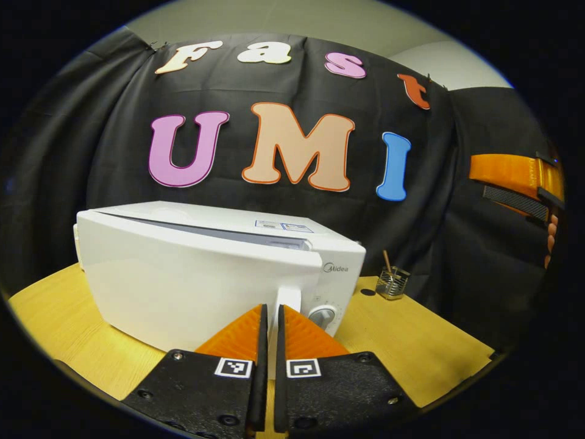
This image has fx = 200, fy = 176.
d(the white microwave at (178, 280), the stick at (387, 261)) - 0.594 metres
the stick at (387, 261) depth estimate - 0.568 metres
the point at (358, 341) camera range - 0.309 metres
